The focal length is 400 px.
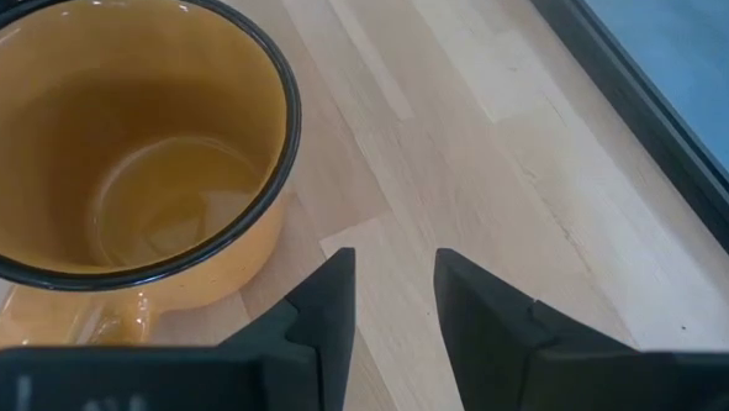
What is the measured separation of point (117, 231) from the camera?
19.7 centimetres

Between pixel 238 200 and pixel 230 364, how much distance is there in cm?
18.9

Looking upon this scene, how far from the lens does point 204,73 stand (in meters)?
0.169

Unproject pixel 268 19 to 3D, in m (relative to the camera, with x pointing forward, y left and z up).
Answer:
(0.274, 0.067, 0.128)

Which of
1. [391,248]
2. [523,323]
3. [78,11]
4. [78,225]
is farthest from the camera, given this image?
[391,248]

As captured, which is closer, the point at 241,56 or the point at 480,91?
the point at 241,56

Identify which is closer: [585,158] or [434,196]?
[434,196]

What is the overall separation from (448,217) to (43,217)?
0.637 ft

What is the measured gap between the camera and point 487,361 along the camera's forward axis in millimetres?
73

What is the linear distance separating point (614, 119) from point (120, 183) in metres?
0.325

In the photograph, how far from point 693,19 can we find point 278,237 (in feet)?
3.902

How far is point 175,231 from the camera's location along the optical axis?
0.202 metres

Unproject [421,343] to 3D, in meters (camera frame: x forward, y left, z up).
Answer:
(0.203, -0.029, -0.071)

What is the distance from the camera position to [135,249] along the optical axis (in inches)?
7.71

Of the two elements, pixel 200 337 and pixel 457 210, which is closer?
pixel 200 337

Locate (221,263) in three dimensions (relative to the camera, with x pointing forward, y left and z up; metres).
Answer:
(0.145, 0.053, -0.021)

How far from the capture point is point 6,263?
100 mm

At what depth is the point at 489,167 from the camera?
0.255 meters

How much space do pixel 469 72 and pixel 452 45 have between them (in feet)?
0.085

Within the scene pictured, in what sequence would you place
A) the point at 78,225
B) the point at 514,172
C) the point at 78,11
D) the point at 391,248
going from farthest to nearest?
the point at 514,172
the point at 391,248
the point at 78,225
the point at 78,11

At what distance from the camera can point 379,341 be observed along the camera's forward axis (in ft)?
0.658

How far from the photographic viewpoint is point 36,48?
0.137 metres

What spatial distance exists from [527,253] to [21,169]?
0.243 m
